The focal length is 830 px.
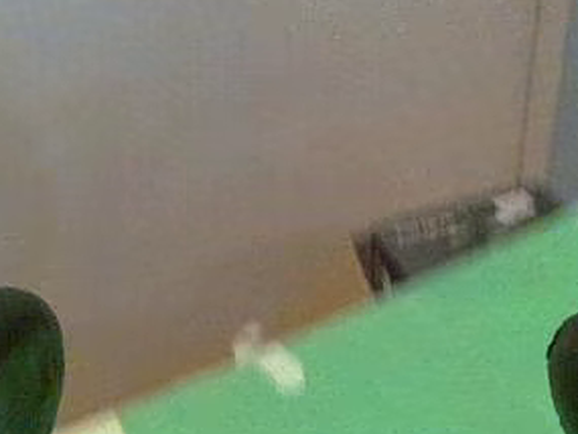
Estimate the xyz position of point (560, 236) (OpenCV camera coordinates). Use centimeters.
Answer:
(17.3, 1.3, 53.6)

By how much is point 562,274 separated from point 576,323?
1.381 feet

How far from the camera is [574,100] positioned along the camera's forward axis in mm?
947

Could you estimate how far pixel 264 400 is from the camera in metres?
0.424

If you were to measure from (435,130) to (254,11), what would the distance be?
252 millimetres

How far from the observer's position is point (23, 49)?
71.2 centimetres

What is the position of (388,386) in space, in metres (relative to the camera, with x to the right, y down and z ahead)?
(0.052, 0.089, 0.429)

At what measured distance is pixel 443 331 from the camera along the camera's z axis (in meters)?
0.463

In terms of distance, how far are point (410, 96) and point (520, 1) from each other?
0.478ft

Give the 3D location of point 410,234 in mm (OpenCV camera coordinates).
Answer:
(83, 13, 569)

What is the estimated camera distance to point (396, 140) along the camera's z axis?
0.897 metres

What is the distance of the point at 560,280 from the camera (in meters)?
0.496

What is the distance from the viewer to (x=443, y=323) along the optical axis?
18.51 inches

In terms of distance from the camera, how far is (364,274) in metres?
0.623

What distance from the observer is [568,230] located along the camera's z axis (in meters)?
0.540

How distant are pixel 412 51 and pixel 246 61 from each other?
7.00 inches
